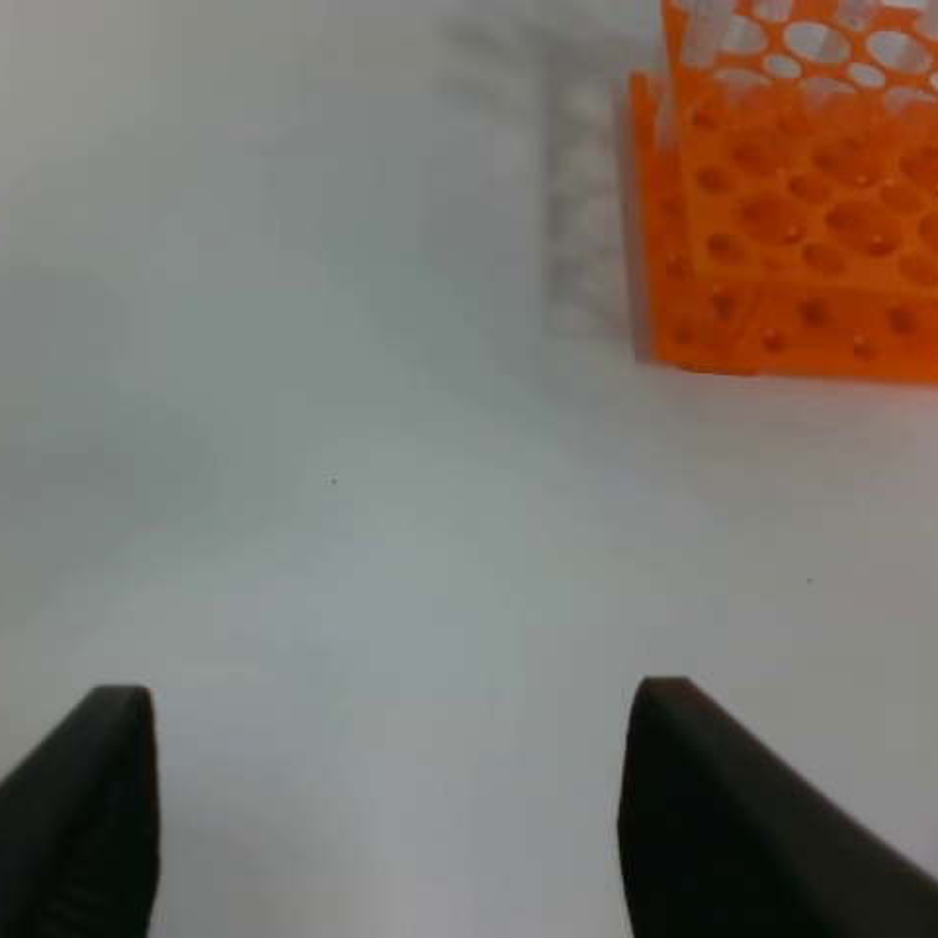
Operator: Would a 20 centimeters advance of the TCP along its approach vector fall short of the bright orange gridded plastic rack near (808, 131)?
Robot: yep
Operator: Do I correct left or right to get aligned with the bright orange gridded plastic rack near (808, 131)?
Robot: Right.
